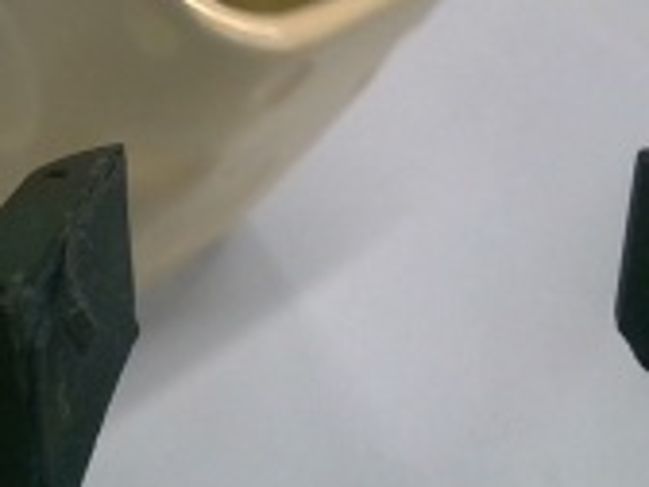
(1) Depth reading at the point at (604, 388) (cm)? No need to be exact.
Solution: 29 centimeters
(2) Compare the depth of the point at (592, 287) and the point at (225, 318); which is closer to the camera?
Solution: the point at (225, 318)
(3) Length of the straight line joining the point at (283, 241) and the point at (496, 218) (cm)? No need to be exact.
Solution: 9 centimeters
